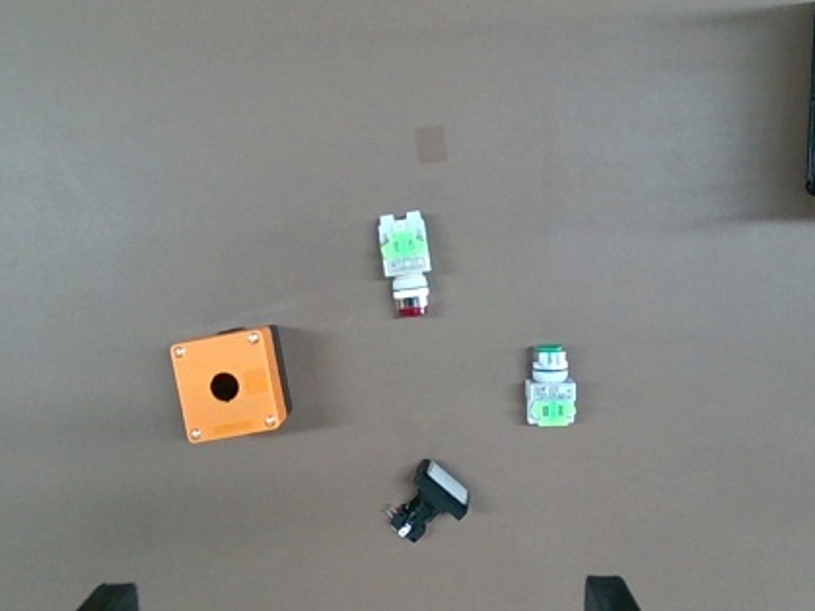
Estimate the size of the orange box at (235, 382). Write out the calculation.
Physical span ≈ 7.9 cm
Endpoints: (179, 393), (285, 374)
Span in pixels = √((285 − 179)² + (393 − 374)²) = 108 px
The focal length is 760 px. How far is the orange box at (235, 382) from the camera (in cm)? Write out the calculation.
Distance = focal length × physical span ÷ span in pixels = 760 × 7.9 ÷ 108 = 55.6 cm
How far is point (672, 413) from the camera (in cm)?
63.0
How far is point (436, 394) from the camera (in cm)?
63.0
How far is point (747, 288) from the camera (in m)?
0.623
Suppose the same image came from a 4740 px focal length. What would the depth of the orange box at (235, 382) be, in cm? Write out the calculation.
Distance = focal length × physical span ÷ span in pixels = 4740 × 7.9 ÷ 108 = 346.7 cm
